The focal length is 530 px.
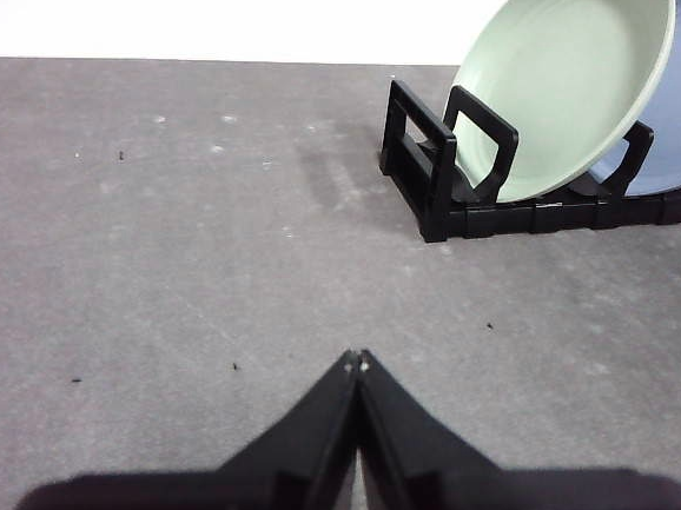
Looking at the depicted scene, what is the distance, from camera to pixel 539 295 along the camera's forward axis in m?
0.338

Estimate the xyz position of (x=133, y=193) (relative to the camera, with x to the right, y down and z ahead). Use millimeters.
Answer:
(-151, -45, 398)

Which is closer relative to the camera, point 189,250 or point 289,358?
point 289,358

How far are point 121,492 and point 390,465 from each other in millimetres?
41

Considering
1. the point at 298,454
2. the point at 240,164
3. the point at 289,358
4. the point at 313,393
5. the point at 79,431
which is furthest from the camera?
the point at 240,164

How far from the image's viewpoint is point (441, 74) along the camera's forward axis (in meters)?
0.715

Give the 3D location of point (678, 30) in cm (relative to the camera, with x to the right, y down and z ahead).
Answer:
(28.3, -18.9, 44.3)

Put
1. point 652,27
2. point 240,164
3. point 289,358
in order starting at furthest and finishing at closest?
1. point 240,164
2. point 652,27
3. point 289,358

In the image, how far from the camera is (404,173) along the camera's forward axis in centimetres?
42.8

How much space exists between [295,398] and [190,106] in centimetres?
38.4

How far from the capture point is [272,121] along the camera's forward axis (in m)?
0.533

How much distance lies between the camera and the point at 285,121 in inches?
21.11

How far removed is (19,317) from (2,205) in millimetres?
122

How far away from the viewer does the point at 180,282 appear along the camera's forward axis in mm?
319

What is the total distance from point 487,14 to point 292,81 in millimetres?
304

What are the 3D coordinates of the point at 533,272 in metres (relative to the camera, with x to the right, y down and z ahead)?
(0.130, 0.012, 0.358)

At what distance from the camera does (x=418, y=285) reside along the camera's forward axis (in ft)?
1.105

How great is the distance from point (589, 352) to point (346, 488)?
229mm

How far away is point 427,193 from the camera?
0.378m

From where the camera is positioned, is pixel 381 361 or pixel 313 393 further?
pixel 381 361

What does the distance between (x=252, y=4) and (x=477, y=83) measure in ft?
1.108

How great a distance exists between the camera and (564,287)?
0.346 m

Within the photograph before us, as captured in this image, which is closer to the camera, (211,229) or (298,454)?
(298,454)
